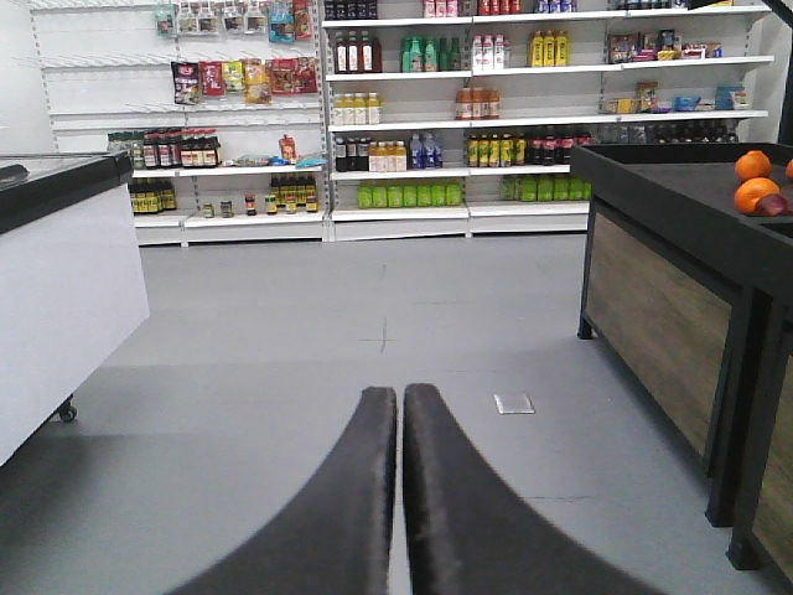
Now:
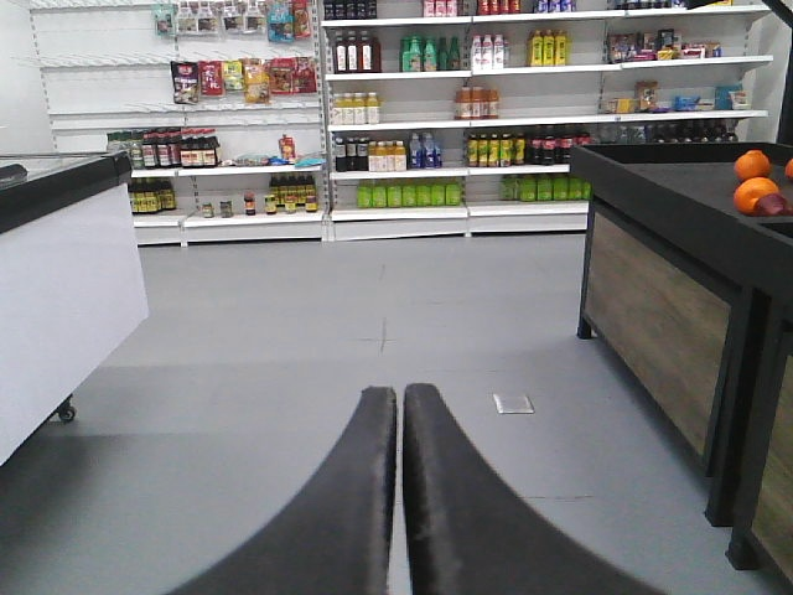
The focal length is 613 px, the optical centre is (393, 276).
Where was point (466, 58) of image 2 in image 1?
[467, 59]
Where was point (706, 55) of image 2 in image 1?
[707, 55]
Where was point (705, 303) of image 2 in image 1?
[706, 303]
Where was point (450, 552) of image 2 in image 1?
on the gripper
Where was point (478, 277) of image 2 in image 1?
[479, 277]
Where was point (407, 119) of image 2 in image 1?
[407, 119]
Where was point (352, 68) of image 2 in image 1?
[353, 69]
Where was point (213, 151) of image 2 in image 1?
[214, 152]
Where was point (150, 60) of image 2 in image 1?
[151, 60]
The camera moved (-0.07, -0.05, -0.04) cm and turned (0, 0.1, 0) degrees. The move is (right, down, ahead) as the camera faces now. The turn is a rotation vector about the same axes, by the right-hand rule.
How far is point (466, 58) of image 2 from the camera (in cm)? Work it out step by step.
Same point in image 1: (467, 59)
Lens distortion: small
With the camera's turn undone = (467, 59) rotated by (0, -0.1, 0) degrees = (466, 59)
Shift in y = 59 - 58 = 1 px, too small to triangulate
Estimated depth: about 390.9 cm
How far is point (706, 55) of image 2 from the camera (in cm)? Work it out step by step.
Same point in image 1: (707, 55)
Lens distortion: small
With the camera's turn undone = (707, 55) rotated by (0, -0.1, 0) degrees = (706, 55)
Shift in x = 706 - 706 = 0 px, too small to triangulate
Estimated depth: about 368.1 cm
